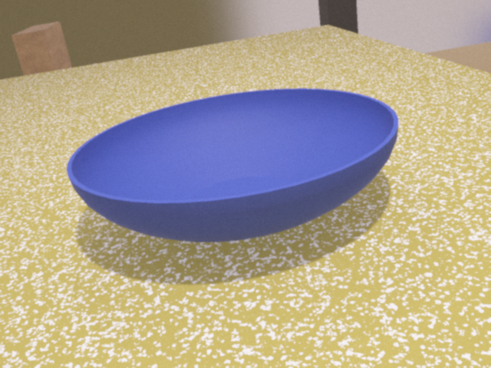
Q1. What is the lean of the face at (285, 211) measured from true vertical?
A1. 24 deg

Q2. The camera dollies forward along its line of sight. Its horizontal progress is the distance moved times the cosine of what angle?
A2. 23 deg

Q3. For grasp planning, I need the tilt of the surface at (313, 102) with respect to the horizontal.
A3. 71 deg

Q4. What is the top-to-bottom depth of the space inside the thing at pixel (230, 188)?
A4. 41 millimetres

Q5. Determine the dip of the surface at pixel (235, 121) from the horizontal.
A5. 52 deg

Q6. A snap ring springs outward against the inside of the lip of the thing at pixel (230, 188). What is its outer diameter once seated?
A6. 159 millimetres

